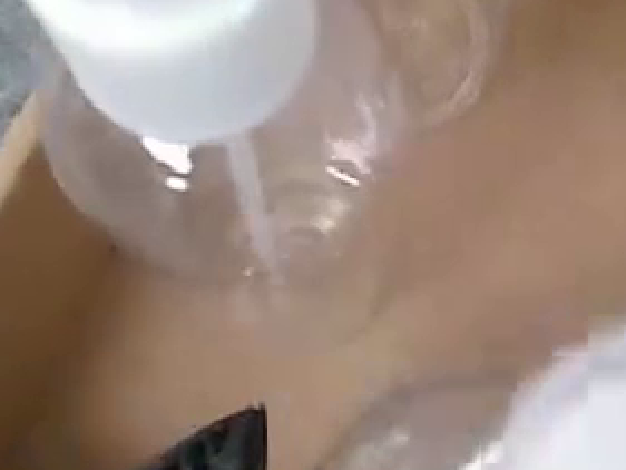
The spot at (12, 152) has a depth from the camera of 15.0 cm.
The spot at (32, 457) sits 18.8 cm from the camera.
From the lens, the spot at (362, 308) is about 19.1 cm away.
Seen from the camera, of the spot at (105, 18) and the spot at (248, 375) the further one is the spot at (248, 375).
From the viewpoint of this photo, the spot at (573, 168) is 19.6 cm away.
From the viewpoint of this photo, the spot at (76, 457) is 18.7 cm away.
